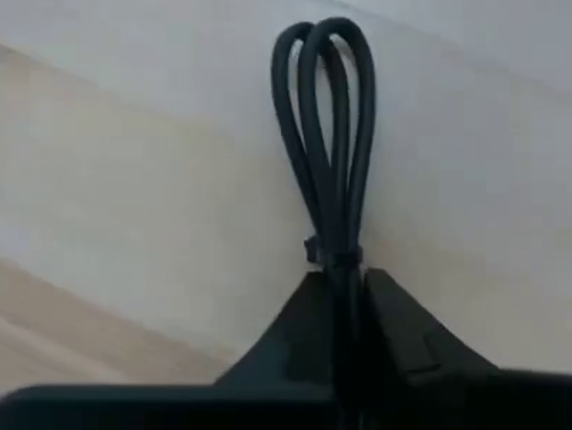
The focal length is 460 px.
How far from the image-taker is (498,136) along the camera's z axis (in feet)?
0.370

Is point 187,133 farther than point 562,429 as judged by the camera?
Yes

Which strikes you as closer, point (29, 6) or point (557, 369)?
point (557, 369)

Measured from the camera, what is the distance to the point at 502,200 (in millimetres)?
113

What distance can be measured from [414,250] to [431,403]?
6.9 cm

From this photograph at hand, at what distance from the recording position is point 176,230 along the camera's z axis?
0.125 m

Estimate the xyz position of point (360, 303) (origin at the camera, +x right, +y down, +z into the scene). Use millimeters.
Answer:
(14, 16, 86)

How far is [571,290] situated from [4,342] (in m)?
0.154

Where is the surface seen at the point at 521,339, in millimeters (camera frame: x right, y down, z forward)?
(58, 30, 112)

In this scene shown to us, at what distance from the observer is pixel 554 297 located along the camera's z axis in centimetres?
11.1

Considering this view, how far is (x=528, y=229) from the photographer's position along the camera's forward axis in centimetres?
11.2

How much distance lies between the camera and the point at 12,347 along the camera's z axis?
0.436 ft

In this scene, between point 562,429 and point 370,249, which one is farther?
point 370,249

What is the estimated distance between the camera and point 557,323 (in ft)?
0.364

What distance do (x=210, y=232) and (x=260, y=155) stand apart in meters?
0.025

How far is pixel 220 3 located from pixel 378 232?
7.4 centimetres

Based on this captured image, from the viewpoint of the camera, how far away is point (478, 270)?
0.114m

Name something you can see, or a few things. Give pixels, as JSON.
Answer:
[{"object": "black cable", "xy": [324, 140]}]
